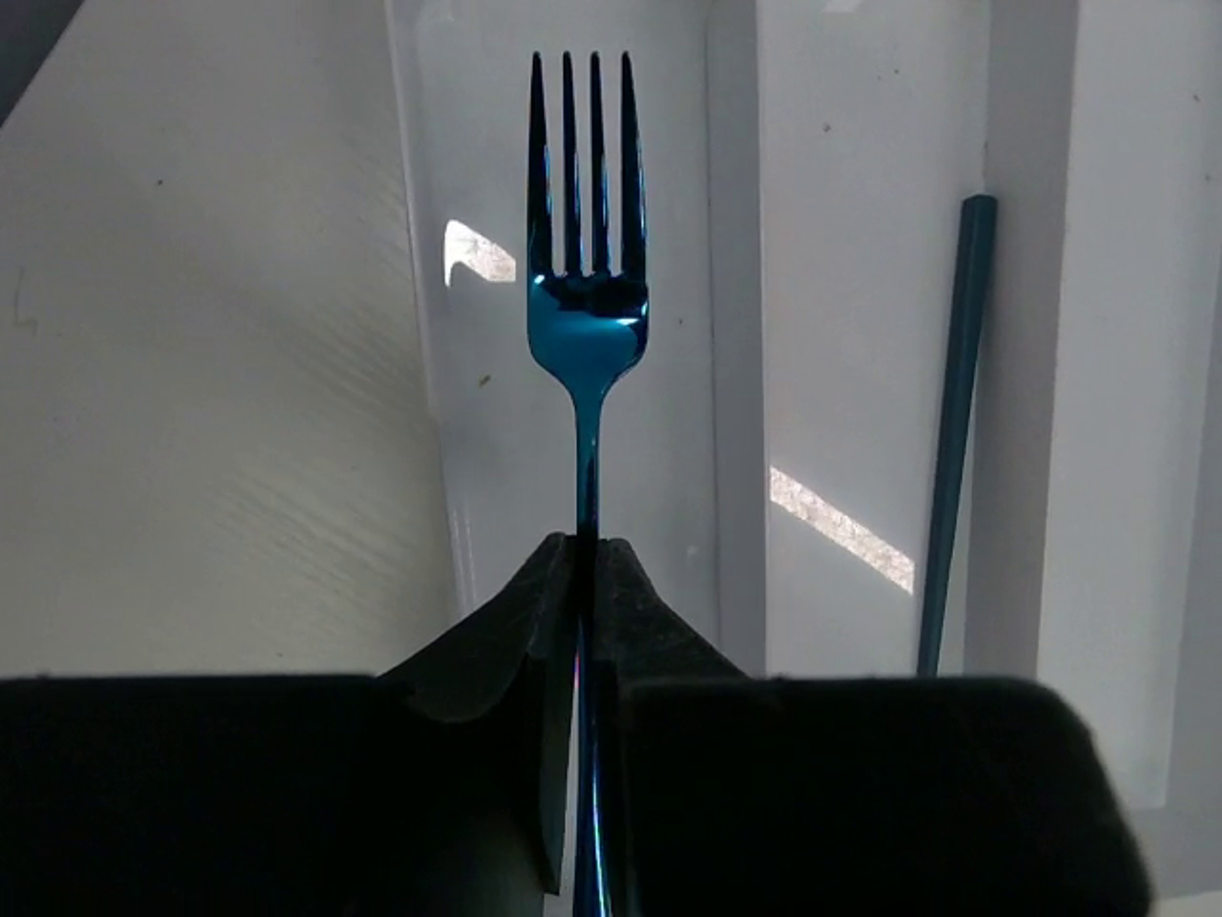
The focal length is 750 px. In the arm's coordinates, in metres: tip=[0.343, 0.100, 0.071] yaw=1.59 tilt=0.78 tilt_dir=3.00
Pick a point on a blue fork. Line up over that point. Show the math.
Blue fork: at (587, 319)
Going straight down, the gripper lands at: (563, 505)
Error right in the picture ≈ -0.001 m
Error up in the picture ≈ 0.044 m
Picture right, in the arm's axes = (cos(yaw), sin(yaw)) = (cos(1.59), sin(1.59)) = (-0.019, 1.000)
Picture up, in the arm's axes = (-sin(yaw), cos(yaw)) = (-1.000, -0.019)
Move = error right * picture right + error up * picture up = -0.001 * (-0.019, 1.000) + 0.044 * (-1.000, -0.019) = (-0.044, -0.002) m
New position = tip + move = (0.343, 0.100) + (-0.044, -0.002) = (0.299, 0.098) m
Distance to move = sqrt((-0.044)^2 + (-0.002)^2) = 0.044 m
Lined up to begin with (within 0.02 m)? 0.044 >= 0.02, so no
